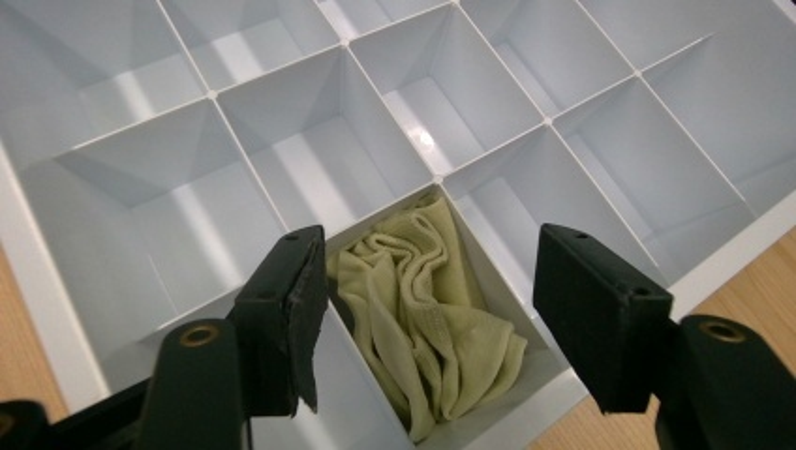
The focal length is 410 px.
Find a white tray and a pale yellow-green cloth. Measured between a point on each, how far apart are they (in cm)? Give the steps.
White tray: at (158, 160), depth ~ 17.4 cm
Pale yellow-green cloth: at (440, 349), depth ~ 13.3 cm
Gap in the image plane ~ 13.5 cm
Depth gap = 17.4 - 13.3 = 4.1 cm
Distance = sqrt(gap in the image plane**2 + depth gap**2) = sqrt(13.5**2 + 4.1**2) = 14.1 cm
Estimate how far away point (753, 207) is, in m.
0.166
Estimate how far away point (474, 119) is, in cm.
22.4
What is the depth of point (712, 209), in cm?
19.2
